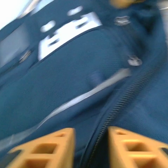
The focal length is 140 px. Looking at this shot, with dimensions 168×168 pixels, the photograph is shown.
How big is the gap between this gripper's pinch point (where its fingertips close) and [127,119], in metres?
0.030

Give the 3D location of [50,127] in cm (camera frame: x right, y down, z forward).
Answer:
(-4.2, 5.6, 17.5)

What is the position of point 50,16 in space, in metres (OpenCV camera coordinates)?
(-0.065, -0.133, 0.271)

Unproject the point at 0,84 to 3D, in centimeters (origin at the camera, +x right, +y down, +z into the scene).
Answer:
(-15.1, 0.0, 25.1)

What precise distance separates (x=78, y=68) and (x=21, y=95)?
10.3 centimetres

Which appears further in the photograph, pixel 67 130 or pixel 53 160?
pixel 67 130

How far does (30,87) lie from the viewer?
219mm

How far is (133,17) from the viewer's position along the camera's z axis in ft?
0.671

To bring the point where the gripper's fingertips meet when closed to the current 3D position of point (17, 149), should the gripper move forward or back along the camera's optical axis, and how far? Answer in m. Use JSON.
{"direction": "back", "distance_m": 0.027}

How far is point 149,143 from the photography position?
67 millimetres

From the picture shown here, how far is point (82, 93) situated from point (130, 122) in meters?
0.088

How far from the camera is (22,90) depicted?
0.223 meters

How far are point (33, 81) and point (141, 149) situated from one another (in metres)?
0.192

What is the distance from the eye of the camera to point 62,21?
0.251 metres

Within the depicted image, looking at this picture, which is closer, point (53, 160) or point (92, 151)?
point (53, 160)

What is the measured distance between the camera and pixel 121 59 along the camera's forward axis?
0.590 feet

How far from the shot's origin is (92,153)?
0.083m

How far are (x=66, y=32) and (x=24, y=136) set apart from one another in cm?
17.5

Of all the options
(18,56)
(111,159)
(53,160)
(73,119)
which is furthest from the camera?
(18,56)

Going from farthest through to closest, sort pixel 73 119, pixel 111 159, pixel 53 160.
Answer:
pixel 73 119, pixel 111 159, pixel 53 160

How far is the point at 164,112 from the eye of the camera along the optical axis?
0.370 ft

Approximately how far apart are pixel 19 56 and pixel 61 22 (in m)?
0.101

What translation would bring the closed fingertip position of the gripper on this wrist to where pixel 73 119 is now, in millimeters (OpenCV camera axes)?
(-18, 10, 78)

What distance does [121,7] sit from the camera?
20.9 centimetres

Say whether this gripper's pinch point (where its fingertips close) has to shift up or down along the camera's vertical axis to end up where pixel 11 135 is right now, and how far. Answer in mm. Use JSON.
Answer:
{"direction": "down", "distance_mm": 39}

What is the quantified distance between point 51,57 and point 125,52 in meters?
0.119
